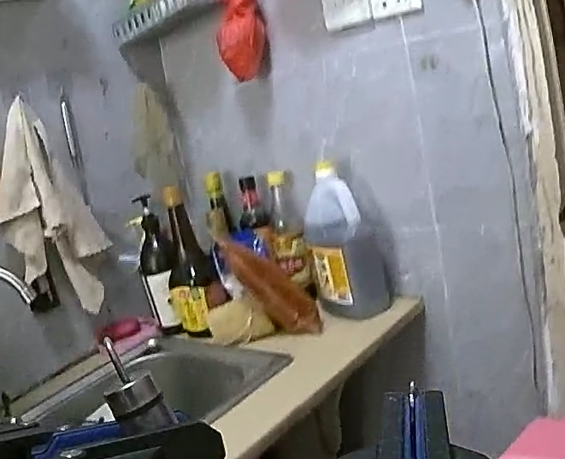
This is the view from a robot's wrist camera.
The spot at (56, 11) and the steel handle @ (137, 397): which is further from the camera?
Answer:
The spot at (56, 11).
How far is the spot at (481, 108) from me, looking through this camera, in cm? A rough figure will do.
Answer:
70 centimetres.
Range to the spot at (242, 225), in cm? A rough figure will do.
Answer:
100 centimetres.
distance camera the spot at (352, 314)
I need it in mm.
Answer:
834 millimetres.
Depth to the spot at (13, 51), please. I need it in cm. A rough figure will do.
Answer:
86 centimetres.
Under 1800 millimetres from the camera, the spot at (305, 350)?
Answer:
Yes.
